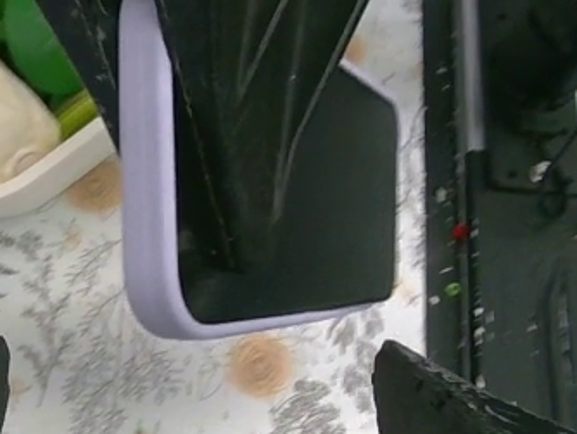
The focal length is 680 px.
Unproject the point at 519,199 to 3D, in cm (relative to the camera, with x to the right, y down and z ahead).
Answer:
(16.3, -1.1, 50.9)

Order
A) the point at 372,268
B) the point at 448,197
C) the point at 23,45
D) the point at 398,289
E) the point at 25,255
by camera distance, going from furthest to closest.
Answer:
the point at 448,197
the point at 398,289
the point at 25,255
the point at 23,45
the point at 372,268

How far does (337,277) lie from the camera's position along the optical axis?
19.7cm

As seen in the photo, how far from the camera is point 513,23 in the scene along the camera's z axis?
0.540 meters

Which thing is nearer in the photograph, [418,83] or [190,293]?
[190,293]

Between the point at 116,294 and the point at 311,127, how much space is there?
0.299 meters

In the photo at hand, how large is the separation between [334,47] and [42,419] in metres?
0.337

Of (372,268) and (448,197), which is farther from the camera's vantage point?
(448,197)

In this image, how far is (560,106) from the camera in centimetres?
53.2

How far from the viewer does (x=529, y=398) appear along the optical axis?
1.481ft

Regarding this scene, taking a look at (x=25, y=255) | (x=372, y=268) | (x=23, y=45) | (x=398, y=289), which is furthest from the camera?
(x=398, y=289)

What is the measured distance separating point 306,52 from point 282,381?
0.313 m

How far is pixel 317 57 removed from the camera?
154 mm

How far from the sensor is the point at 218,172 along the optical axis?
13.0 cm

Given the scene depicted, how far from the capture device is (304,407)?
428 millimetres

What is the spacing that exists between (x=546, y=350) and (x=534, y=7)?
8.72 inches

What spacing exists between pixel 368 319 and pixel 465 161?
0.487 ft

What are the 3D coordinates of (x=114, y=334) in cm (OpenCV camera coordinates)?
(-11.4, 7.7, 42.8)

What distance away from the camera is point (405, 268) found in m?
0.478

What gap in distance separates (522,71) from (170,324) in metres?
0.450

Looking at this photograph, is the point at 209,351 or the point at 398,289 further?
the point at 398,289

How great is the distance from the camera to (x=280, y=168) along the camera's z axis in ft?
0.484

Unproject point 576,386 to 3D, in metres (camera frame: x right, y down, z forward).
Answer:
(0.186, 0.111, 0.458)
